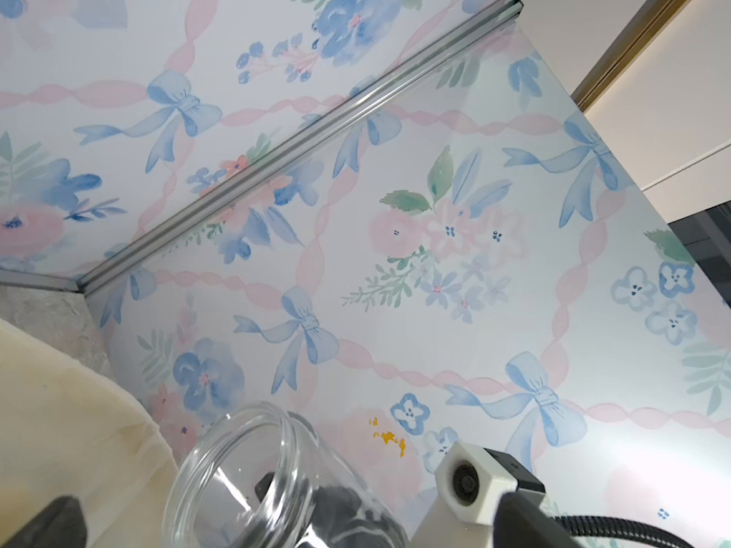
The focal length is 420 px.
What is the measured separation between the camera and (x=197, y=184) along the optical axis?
711mm

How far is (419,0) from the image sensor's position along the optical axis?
0.654 m

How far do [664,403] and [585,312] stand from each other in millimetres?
156

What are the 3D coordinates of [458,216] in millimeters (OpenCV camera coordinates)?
(150, -92, 764)

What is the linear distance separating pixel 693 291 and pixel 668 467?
245 mm

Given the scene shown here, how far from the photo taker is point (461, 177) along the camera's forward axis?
0.773 meters

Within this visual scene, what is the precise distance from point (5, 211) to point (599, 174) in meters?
0.898

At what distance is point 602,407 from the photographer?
712 millimetres

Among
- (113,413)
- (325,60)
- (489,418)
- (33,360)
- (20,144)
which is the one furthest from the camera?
(489,418)

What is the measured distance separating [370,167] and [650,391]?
542 mm

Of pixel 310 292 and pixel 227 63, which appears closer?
pixel 227 63

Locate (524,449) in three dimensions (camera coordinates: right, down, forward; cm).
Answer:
(23.7, 25.7, 70.8)

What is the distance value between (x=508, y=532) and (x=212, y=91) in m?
0.583

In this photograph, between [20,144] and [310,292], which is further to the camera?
[310,292]

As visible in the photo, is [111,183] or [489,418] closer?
[111,183]

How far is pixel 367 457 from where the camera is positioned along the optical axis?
0.716 metres

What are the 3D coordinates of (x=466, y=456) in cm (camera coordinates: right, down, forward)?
(5.6, 10.1, 26.1)

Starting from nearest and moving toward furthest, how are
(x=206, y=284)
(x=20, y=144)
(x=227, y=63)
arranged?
(x=20, y=144) → (x=227, y=63) → (x=206, y=284)

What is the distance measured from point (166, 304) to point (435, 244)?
0.514 meters

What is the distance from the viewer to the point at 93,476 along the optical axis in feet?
0.866

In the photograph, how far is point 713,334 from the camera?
71.7 cm

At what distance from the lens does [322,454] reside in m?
0.188

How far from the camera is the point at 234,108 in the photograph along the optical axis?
60.3cm
